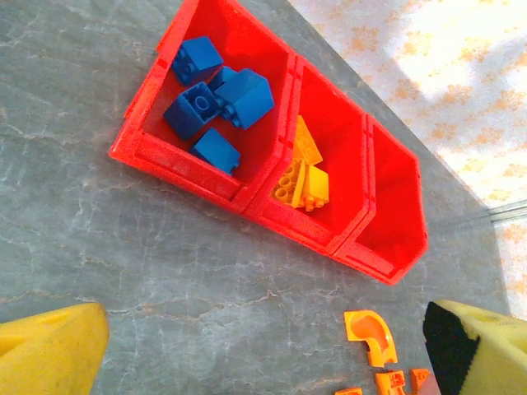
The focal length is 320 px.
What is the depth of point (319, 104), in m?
0.39
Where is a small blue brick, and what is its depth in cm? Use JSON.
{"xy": [198, 59], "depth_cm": 31.3}
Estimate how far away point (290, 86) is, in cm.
31.7
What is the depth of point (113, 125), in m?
0.28
